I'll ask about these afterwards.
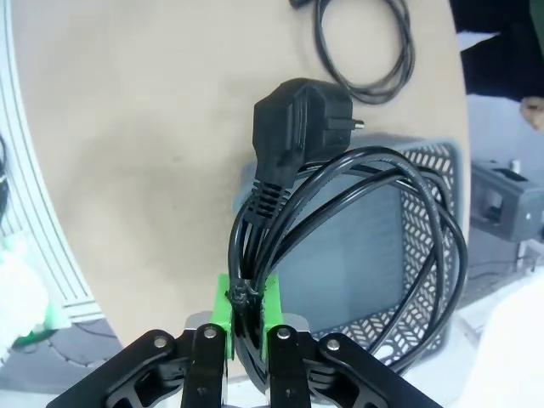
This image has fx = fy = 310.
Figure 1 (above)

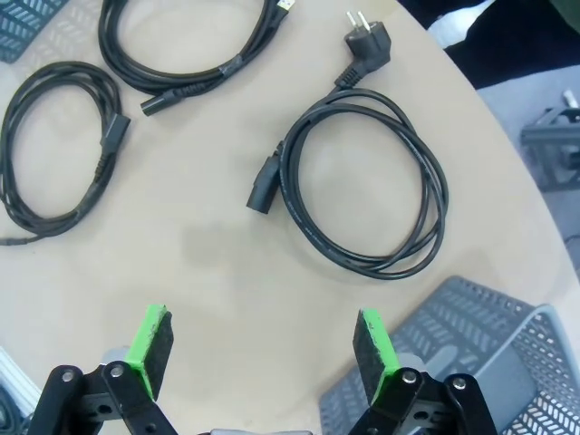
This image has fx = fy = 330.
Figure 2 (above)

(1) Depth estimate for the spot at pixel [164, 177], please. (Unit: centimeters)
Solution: Approximately 26.9 cm
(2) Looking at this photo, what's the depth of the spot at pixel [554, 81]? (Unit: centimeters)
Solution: Approximately 111.7 cm
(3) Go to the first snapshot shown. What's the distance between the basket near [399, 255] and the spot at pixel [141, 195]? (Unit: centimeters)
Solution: Approximately 36.8 cm
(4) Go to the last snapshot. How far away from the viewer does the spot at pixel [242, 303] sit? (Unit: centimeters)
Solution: Approximately 28.8 cm
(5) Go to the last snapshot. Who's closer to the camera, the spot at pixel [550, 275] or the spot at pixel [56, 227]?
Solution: The spot at pixel [56, 227]
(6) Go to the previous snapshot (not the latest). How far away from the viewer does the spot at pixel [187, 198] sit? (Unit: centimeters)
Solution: Approximately 36.4 cm
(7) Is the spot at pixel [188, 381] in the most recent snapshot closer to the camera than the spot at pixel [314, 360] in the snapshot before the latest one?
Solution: Nope
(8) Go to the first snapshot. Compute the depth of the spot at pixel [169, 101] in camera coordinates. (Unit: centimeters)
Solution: Approximately 32.4 cm
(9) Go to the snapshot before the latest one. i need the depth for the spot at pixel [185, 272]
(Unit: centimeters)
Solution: Approximately 39.6 cm
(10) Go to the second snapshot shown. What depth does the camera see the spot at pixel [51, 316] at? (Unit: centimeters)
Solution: Approximately 27.9 cm
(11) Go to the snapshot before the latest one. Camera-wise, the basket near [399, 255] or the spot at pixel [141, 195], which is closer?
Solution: The spot at pixel [141, 195]
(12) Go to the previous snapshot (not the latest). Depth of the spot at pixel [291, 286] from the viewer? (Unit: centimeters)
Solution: Approximately 42.2 cm
